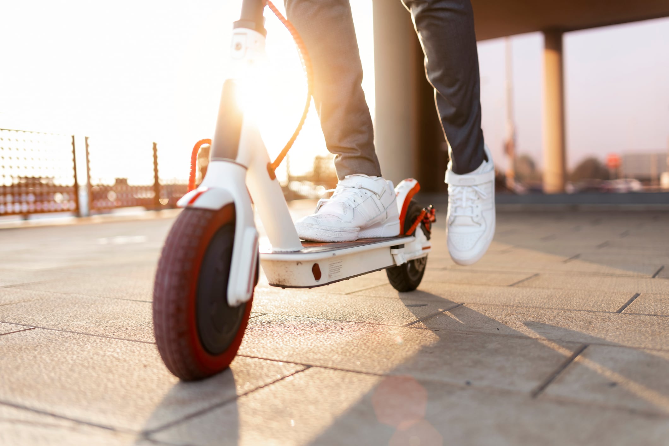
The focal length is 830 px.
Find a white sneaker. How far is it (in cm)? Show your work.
Position in the image: (471, 213)
Edge pixels: (464, 263), (485, 146)
Apparent size = √((485 - 464)² + (263 - 146)²) = 119 px
Real size ≈ 22.6 cm
Distance = focal length · real size / apparent size = 830 · 22.6 / 119 = 157.6 cm
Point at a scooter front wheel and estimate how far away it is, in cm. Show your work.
Position in the image: (197, 295)
Edge pixels: (195, 379), (201, 209)
Apparent size = √((201 - 195)² + (379 - 209)²) = 170 px
Real size ≈ 21.2 cm
Distance = focal length · real size / apparent size = 830 · 21.2 / 170 = 103.5 cm
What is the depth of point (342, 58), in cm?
144.9
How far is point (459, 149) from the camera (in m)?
1.574
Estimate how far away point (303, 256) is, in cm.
120.5
